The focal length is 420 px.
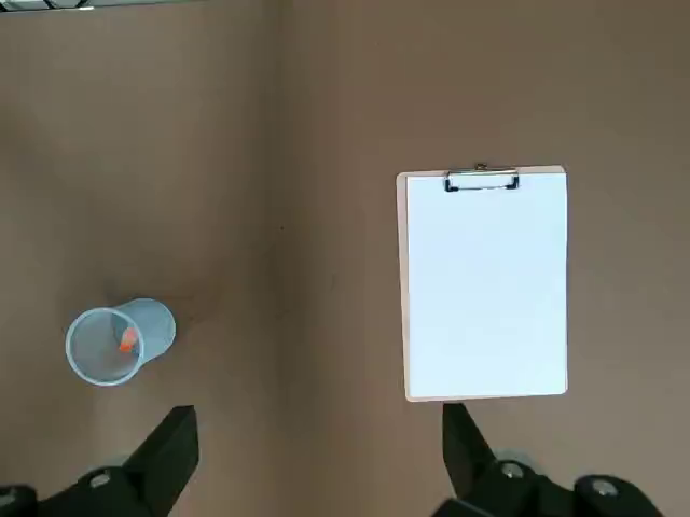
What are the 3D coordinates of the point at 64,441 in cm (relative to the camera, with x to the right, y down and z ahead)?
(-39.3, 25.2, 57.7)

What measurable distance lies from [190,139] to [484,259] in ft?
1.394

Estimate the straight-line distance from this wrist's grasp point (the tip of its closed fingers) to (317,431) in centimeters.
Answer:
45.9

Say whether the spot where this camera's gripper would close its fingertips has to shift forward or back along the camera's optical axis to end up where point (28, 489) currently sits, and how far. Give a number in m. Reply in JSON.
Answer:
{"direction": "back", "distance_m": 0.061}

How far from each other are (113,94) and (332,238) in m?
0.349

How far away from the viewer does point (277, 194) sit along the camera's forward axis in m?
0.558

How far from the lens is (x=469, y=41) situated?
547 mm

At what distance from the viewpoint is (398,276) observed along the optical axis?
0.563 metres

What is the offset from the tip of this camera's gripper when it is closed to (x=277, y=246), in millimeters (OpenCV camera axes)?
(-84, -74, 406)

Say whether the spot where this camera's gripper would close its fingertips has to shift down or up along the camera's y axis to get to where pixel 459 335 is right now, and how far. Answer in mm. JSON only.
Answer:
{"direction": "down", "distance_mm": 48}

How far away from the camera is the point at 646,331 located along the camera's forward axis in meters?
0.567

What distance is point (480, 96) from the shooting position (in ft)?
1.805

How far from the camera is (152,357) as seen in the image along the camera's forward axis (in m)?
0.521

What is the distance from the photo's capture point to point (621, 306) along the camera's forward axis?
0.565 m

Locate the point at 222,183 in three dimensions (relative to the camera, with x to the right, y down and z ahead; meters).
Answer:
(-0.165, -0.103, 0.557)

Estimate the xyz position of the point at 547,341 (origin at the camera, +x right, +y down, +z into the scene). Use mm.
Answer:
(274, 112, 567)

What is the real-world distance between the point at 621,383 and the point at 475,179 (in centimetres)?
34.8

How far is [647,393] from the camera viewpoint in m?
0.571

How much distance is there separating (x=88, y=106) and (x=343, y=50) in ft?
1.137

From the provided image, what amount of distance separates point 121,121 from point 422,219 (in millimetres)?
422

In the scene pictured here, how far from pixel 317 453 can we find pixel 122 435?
27.3 centimetres

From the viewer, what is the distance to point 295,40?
54.7 cm
